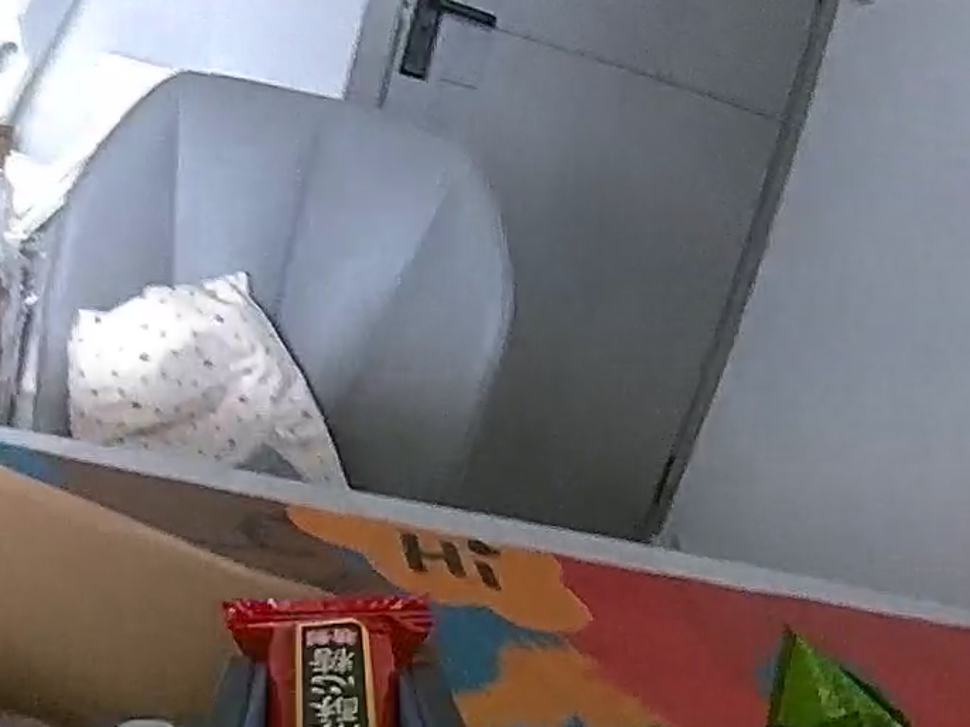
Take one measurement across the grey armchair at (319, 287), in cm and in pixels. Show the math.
Actual size ≈ 46.6 cm
Edge pixels: (54, 238), (509, 322)
Size in the image = √((509 - 54)² + (322 - 238)²) = 463 px
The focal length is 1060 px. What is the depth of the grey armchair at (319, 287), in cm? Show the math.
Distance from the camera = focal length · actual size / size in the image = 1060 · 46.6 / 463 = 106.7 cm
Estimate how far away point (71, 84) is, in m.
1.86
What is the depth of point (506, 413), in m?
2.15
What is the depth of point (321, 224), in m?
1.12
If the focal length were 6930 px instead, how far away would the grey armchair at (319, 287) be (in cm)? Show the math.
Distance from the camera = focal length · actual size / size in the image = 6930 · 46.6 / 463 = 697.5 cm
